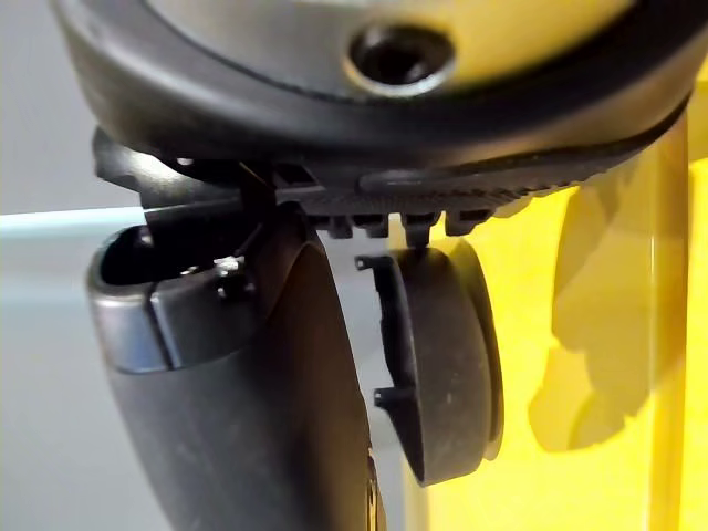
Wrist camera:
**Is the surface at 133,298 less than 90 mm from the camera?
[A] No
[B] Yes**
B

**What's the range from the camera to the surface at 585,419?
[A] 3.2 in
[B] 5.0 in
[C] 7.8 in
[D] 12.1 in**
B

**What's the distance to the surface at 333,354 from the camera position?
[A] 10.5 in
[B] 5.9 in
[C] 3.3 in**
C

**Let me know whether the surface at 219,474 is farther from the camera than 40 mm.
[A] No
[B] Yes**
B

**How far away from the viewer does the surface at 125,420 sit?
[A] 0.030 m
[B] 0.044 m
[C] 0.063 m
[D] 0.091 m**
C

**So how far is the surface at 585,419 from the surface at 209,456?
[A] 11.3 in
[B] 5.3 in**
B

